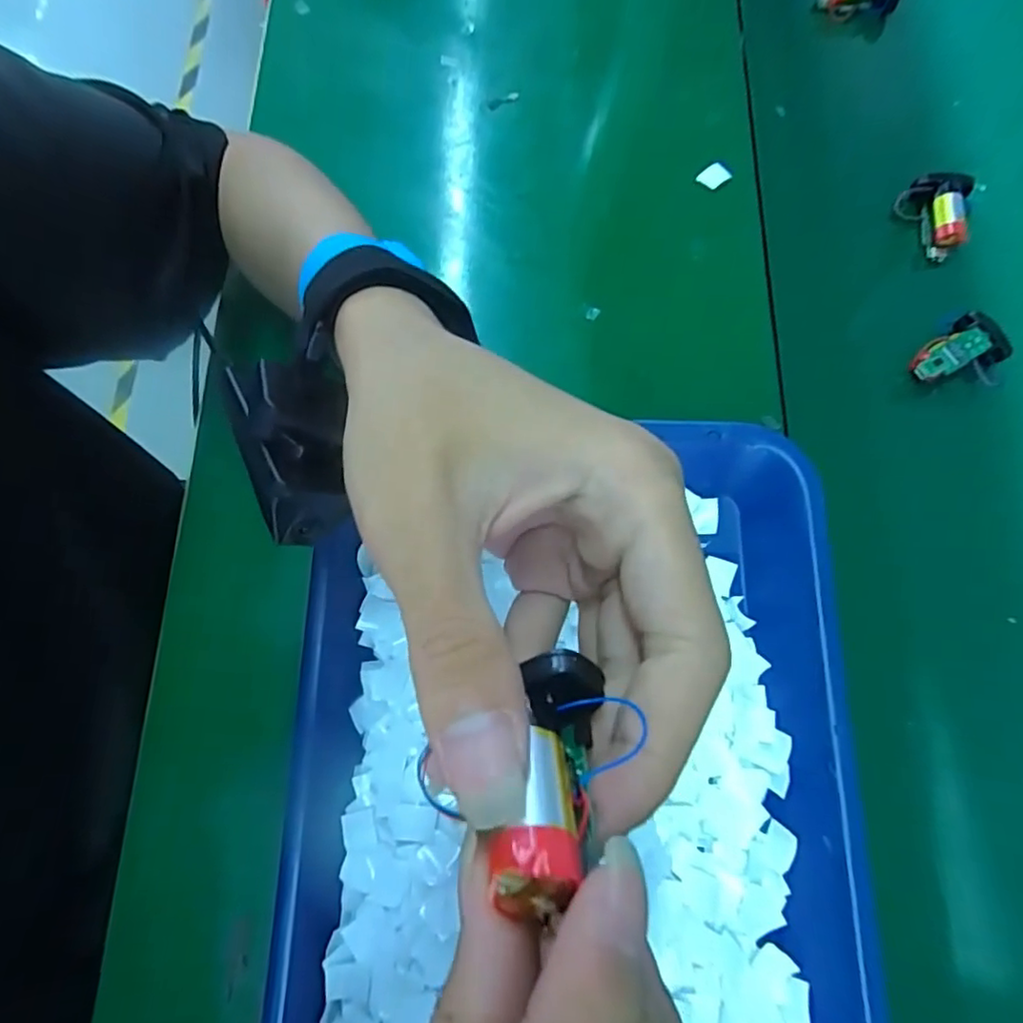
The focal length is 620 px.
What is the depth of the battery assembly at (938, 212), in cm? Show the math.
Endpoints: (934, 173), (934, 263)
True span ≈ 5.5 cm
Span in pixels = 263 - 173 = 90 px
Distance from the camera = focal length · true span / span in pixels = 620 · 5.5 / 90 = 37.9 cm
